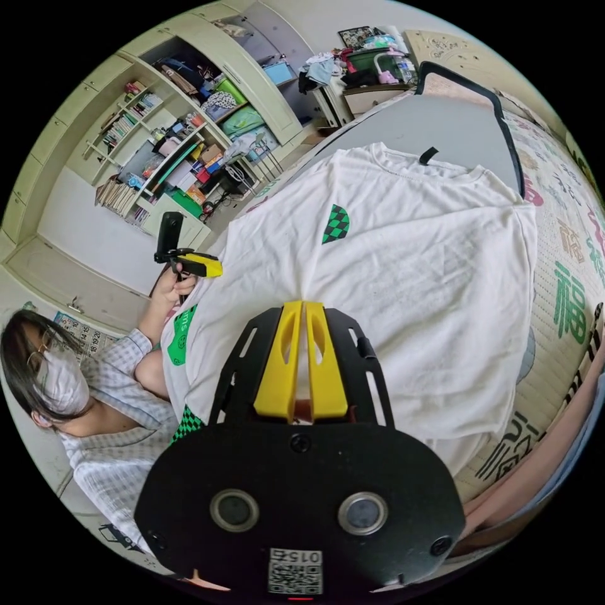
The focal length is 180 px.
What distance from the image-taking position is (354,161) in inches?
11.58

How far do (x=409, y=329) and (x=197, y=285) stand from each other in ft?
1.30

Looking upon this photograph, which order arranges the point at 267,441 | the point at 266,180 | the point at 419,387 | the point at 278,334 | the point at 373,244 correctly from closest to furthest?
the point at 267,441
the point at 278,334
the point at 419,387
the point at 373,244
the point at 266,180

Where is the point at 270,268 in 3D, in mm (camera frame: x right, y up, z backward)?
(-53, 59, -277)

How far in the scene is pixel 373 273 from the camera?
193 millimetres

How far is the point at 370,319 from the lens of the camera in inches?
6.90

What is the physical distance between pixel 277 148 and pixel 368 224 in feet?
7.47

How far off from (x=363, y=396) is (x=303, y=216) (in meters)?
0.30

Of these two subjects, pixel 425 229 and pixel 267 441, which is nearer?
pixel 267 441

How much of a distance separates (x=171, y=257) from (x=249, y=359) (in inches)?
13.29

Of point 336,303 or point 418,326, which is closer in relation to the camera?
point 418,326

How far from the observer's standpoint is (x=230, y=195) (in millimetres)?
1915

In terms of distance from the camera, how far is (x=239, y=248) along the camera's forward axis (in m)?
0.35

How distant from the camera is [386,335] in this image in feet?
0.53

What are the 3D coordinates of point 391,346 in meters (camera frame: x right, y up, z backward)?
(0.084, -0.039, -0.155)

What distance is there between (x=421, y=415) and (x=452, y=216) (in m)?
0.23

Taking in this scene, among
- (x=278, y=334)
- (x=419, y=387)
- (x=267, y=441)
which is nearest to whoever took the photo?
(x=267, y=441)

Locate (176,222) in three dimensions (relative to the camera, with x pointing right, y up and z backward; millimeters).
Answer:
(-251, 162, -275)

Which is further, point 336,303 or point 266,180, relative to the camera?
point 266,180

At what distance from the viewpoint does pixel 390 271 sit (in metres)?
0.18

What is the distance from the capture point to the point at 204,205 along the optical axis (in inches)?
76.79

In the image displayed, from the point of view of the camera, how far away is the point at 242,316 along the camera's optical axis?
0.26 m

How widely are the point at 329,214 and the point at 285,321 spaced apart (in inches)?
9.30
